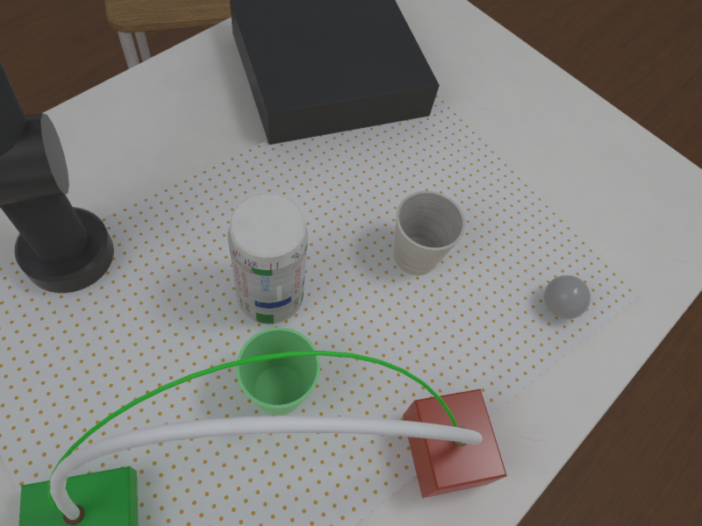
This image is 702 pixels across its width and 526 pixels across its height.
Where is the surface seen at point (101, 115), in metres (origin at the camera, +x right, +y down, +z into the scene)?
(-0.326, -0.193, 0.749)

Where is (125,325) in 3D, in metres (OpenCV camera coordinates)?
(-0.242, 0.067, 0.615)

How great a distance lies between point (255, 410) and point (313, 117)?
37.0 cm

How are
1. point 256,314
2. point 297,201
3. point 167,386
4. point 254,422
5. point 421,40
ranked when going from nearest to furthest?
point 254,422, point 167,386, point 256,314, point 297,201, point 421,40

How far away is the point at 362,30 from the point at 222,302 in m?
0.423

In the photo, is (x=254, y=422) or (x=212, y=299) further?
(x=212, y=299)

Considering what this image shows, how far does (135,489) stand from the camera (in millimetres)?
532

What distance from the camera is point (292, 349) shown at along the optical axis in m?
0.576

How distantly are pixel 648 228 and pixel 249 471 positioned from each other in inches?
23.00

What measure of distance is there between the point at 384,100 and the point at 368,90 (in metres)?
0.025

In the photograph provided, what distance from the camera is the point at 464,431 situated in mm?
425

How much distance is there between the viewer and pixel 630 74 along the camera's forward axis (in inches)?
81.11

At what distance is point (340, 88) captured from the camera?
0.731m

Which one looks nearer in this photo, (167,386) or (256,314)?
(167,386)

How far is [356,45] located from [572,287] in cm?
42.1

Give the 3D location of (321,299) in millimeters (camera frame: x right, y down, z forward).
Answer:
(-34, 42, 654)

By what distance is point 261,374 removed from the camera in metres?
0.601

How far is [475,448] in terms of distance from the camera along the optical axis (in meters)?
0.529

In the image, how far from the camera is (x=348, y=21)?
0.793 m

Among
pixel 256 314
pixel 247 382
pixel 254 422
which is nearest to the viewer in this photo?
pixel 254 422

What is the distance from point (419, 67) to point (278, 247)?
0.390m

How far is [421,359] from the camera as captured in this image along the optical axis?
2.076 feet

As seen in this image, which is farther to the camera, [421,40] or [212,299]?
[421,40]
